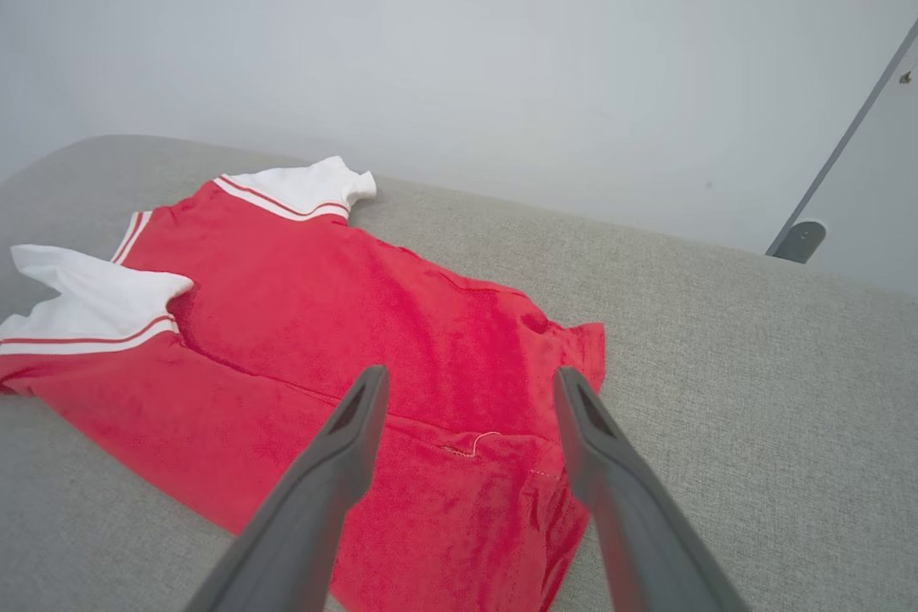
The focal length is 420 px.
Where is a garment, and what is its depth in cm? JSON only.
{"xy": [305, 314], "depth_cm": 30.5}
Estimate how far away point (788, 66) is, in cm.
38.3
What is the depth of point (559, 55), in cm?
45.4
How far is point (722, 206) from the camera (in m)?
0.512
